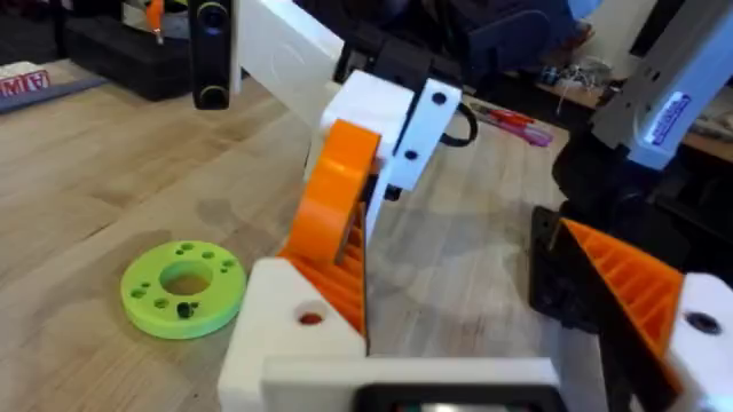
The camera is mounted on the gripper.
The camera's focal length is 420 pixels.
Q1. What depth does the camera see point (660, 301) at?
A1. 12.0 centimeters

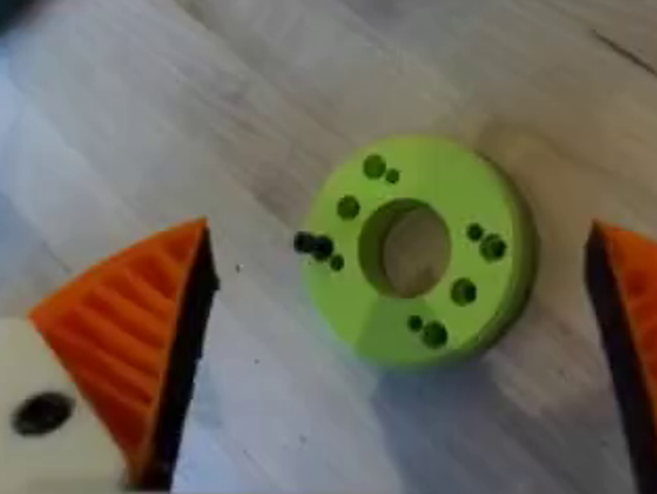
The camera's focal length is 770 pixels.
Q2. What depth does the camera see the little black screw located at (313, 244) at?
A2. 30.1 centimeters

